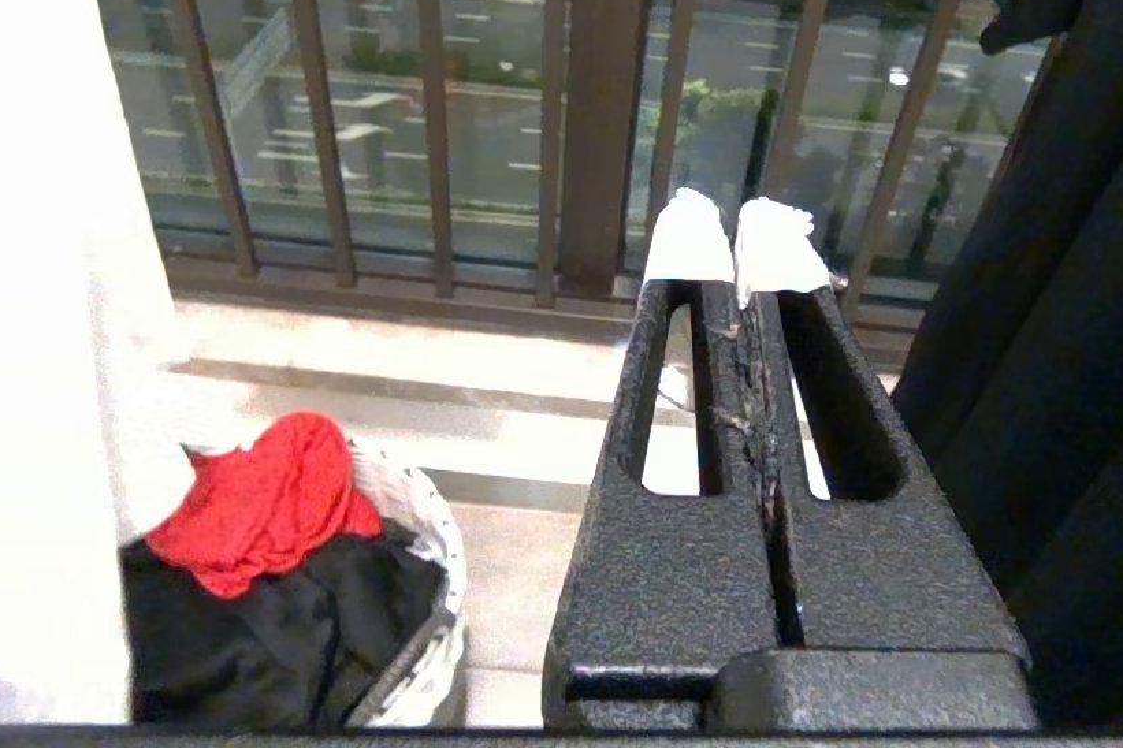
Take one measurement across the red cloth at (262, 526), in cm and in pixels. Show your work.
Real size ≈ 12.6 cm
Endpoints: (229, 453), (283, 573)
Apparent size = √((283 − 229)² + (573 − 453)²) = 132 px
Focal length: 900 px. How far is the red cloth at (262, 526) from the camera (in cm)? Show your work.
Depth = focal length × real size ÷ apparent size = 900 × 12.6 ÷ 132 = 85.9 cm
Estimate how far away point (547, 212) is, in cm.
108.7
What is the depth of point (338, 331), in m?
1.15
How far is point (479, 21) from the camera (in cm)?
94.0
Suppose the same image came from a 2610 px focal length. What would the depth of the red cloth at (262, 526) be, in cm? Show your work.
Depth = focal length × real size ÷ apparent size = 2610 × 12.6 ÷ 132 = 249.1 cm
